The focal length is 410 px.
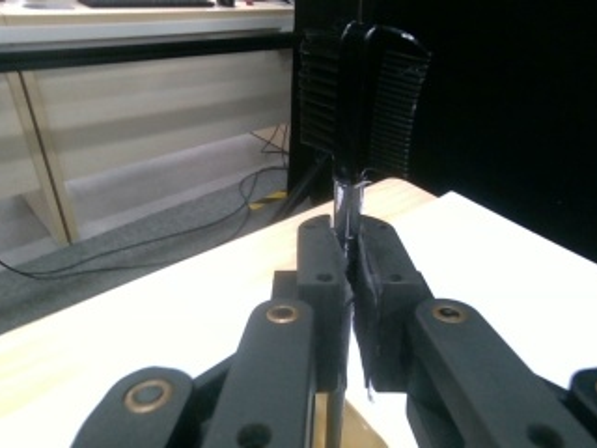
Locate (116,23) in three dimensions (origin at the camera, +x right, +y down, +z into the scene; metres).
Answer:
(-0.509, -0.562, 1.128)

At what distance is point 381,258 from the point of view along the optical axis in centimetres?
8.6

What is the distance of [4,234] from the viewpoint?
1.42 m

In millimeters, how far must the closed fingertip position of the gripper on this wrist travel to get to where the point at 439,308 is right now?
44

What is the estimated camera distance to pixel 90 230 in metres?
1.48

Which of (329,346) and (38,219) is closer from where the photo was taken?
(329,346)

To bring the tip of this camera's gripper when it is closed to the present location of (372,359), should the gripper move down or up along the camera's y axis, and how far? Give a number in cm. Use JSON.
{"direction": "down", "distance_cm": 2.1}

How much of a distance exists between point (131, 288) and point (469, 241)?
395mm

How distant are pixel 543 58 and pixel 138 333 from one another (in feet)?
3.32

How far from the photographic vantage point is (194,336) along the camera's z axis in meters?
0.34

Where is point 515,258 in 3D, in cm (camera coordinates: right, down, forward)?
(26.1, 4.1, 48.0)

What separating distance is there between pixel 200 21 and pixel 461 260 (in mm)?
1181

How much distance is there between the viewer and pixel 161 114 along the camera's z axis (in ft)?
4.64

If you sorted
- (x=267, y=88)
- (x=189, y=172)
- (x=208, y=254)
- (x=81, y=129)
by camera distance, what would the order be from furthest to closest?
1. (x=189, y=172)
2. (x=267, y=88)
3. (x=81, y=129)
4. (x=208, y=254)

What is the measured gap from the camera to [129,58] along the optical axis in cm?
87.1

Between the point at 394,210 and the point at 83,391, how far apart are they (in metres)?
0.43

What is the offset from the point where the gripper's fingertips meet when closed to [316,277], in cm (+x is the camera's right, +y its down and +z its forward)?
(-0.8, 0.4, -3.3)

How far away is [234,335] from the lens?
1.140 feet

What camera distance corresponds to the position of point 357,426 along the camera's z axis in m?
0.19

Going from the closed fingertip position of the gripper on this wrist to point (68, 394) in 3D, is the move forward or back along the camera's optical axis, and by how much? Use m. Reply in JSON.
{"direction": "forward", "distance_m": 0.179}

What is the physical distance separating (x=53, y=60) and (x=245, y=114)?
3.099 feet

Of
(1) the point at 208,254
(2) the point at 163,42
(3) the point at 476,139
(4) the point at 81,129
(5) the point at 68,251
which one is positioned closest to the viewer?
(1) the point at 208,254

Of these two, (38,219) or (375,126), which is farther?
(38,219)

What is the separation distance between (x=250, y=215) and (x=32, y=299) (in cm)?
81.5

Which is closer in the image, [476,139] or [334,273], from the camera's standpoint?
[334,273]

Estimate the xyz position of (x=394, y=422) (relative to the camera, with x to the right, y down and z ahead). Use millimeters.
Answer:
(71, 146, 296)

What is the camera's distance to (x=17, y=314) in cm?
116.7
